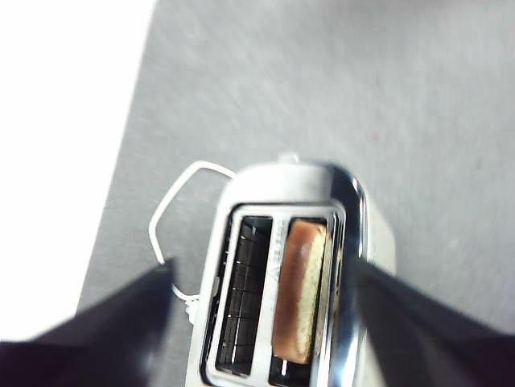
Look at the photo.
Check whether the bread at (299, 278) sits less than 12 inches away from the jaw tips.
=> Yes.
